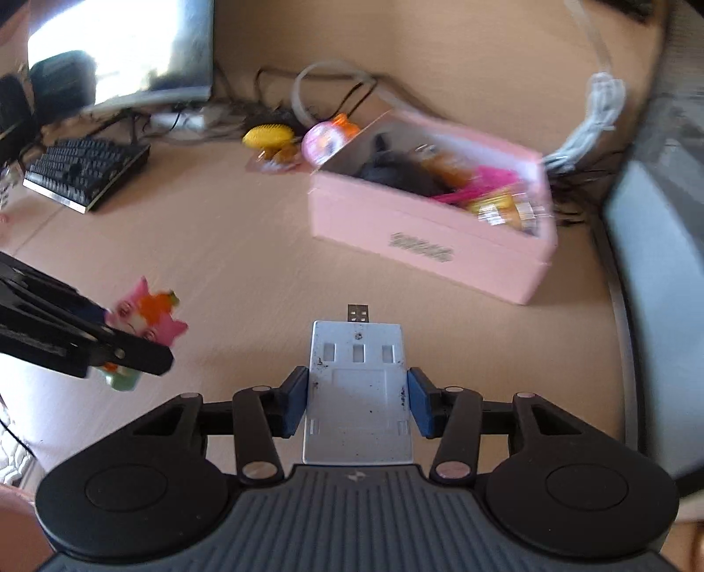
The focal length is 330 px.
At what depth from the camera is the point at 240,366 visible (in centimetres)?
21.0

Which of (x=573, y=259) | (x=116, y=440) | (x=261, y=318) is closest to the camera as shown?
(x=116, y=440)

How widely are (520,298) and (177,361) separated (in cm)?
27.1

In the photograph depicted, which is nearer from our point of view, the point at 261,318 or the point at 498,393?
the point at 498,393

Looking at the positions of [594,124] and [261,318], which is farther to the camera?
[594,124]

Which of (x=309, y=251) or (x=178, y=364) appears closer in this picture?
(x=178, y=364)

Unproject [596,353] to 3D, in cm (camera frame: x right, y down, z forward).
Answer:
(20.7, 4.7, 22.3)

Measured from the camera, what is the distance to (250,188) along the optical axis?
13.70 inches

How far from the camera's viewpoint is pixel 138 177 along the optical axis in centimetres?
37.6

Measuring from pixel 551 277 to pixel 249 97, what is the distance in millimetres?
538

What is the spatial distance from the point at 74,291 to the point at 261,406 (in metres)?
0.163

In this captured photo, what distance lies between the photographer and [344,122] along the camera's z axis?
14.72 inches

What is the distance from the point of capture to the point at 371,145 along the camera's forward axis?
0.326 metres

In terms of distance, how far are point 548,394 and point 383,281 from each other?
15.7cm

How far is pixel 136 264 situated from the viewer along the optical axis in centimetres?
26.7

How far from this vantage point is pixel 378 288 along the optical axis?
0.259 metres

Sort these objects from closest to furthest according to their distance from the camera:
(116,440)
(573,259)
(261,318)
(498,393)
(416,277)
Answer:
1. (116,440)
2. (498,393)
3. (261,318)
4. (416,277)
5. (573,259)

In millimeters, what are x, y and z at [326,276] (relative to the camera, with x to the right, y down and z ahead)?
(-24, -18, 265)

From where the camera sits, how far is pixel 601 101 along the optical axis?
245 mm

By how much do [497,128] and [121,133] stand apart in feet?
2.336

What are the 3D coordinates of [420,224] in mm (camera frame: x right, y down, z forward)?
(49, -56, 239)

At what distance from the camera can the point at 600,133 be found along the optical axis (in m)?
0.273

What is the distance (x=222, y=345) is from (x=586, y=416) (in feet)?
0.902
